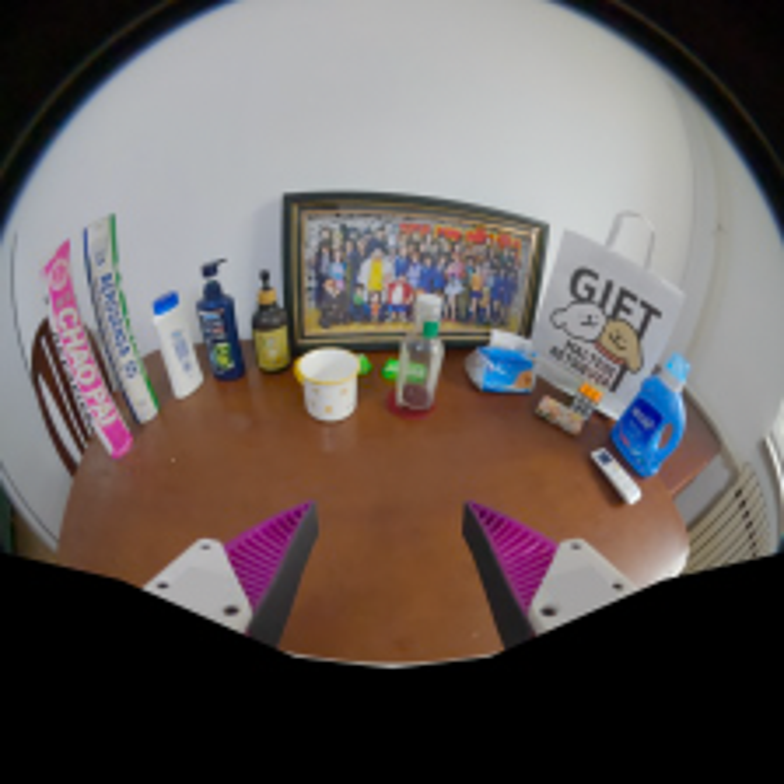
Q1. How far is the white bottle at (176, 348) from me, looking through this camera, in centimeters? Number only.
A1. 44.5

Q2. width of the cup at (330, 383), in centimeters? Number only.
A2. 8.0

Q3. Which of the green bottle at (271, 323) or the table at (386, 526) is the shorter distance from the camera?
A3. table

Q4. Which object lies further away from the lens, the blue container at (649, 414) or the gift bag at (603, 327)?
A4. gift bag

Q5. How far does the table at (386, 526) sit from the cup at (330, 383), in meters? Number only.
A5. 0.216

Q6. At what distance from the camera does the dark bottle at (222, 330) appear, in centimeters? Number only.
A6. 48.0

